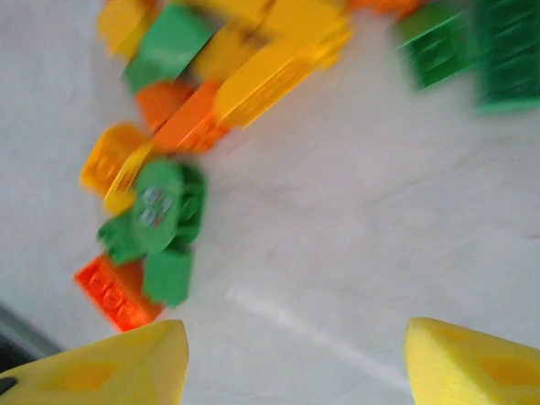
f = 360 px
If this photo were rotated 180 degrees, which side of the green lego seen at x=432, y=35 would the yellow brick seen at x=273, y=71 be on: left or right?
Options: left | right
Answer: right
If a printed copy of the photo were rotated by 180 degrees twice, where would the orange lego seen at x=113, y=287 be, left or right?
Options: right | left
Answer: left
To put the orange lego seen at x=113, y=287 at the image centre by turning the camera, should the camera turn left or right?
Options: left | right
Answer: left
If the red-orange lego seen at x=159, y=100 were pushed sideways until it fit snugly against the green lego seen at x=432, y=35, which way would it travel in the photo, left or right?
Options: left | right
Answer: right
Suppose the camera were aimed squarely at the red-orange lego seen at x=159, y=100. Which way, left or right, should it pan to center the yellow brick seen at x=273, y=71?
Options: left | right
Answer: right
